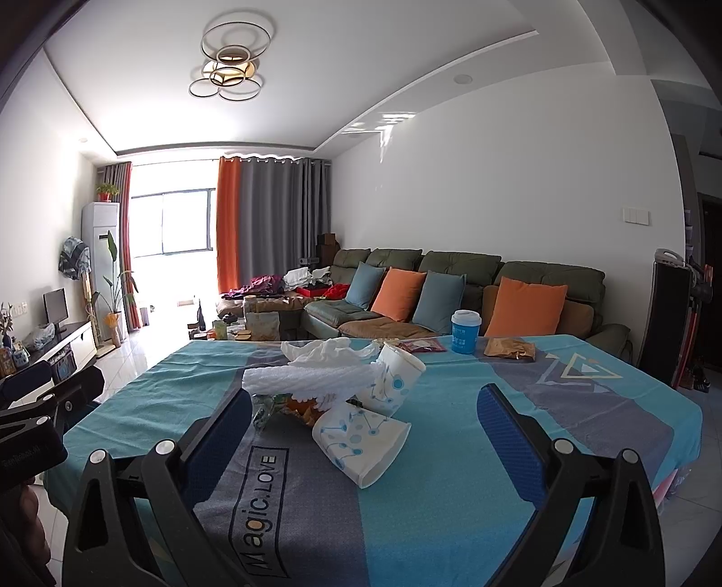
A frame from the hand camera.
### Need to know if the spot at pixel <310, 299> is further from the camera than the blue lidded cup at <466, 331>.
yes

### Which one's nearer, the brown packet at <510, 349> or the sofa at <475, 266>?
The brown packet, by the look of it.

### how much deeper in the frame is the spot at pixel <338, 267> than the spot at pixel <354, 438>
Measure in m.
The spot at pixel <338, 267> sits 3.12 m further back.

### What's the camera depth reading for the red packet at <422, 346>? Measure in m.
It's 0.54 m away.

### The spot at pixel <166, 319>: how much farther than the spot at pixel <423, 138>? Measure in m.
The gap is 1.12 m.

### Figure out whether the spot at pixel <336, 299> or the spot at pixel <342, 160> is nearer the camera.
The spot at pixel <336, 299>, I think.

